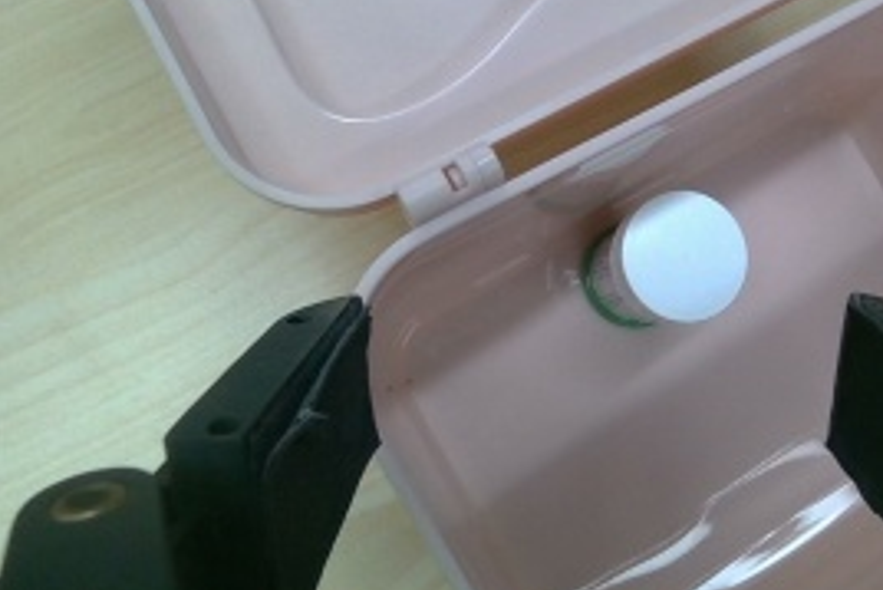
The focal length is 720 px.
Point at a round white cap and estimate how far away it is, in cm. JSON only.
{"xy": [680, 235], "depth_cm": 21.5}
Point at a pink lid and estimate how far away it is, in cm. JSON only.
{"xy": [377, 31], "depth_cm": 16.9}
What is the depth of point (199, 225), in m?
0.25
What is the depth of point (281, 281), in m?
0.25
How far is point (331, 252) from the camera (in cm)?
25.5
